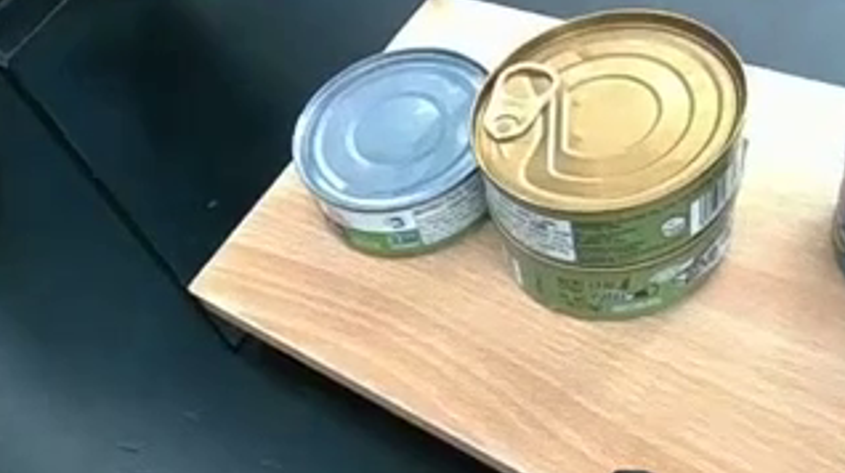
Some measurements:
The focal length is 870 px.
In image coordinates where x increases rightward, what sign, negative or positive, does the horizontal displacement from the silver-lidded can at pixel 391,142 to the gold-lidded can at pixel 615,147 have?
Positive
Suppose someone mistakenly exchanged the positions of the gold-lidded can at pixel 615,147 and the silver-lidded can at pixel 391,142. Would the silver-lidded can at pixel 391,142 end up on the right or left of the gold-lidded can at pixel 615,147 from this camera's view?
Right
